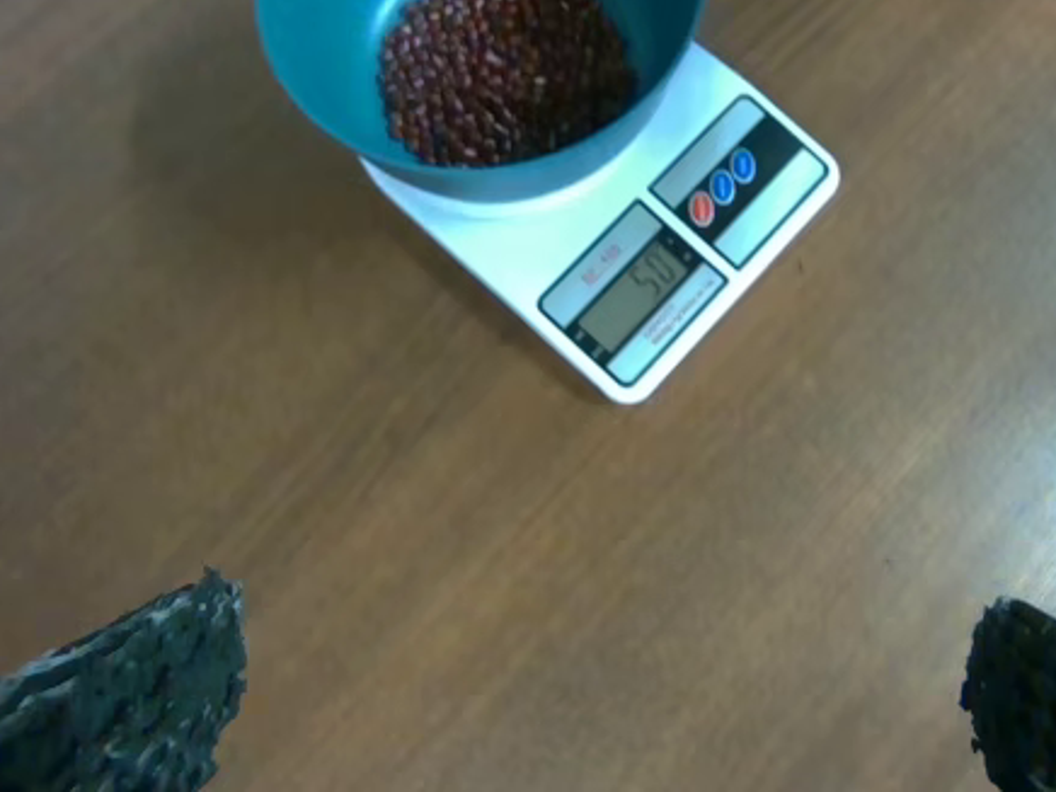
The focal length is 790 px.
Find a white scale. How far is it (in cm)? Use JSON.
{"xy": [621, 260], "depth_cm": 34.9}
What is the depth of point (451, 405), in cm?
35.5
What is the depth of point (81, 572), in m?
0.34
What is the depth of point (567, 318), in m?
0.34
